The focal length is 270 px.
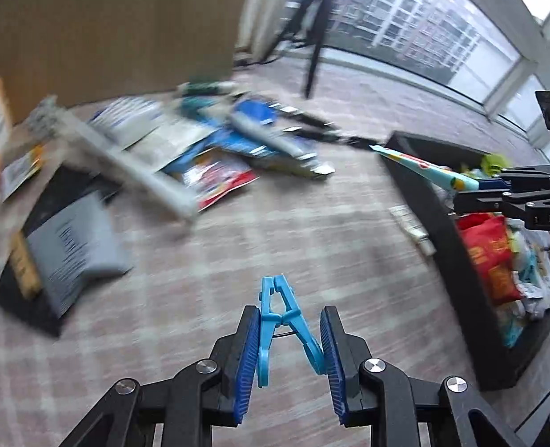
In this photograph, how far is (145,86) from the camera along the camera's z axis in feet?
0.937

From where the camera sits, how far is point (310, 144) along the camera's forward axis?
0.958ft

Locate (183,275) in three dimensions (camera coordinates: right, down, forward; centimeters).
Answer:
(-6.8, 3.8, 19.3)

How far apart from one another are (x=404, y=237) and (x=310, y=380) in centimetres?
18.1

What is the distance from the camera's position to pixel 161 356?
15.8 cm

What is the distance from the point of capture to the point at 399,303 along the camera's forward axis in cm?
22.6

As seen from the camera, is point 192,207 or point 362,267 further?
point 362,267

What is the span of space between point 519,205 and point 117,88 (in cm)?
43.1

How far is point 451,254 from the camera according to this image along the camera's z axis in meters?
0.240

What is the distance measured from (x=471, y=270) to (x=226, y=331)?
235mm

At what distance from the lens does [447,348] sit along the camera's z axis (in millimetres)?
211

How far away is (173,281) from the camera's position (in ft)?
0.618

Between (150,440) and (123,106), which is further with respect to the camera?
(123,106)

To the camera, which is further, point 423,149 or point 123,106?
point 423,149

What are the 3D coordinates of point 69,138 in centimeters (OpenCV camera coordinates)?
(-22.7, -9.8, 22.7)

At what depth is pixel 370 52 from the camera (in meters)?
0.513

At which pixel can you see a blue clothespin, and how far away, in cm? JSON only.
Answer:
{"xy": [282, 319], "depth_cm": 11.4}

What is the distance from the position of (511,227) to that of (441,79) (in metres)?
0.569
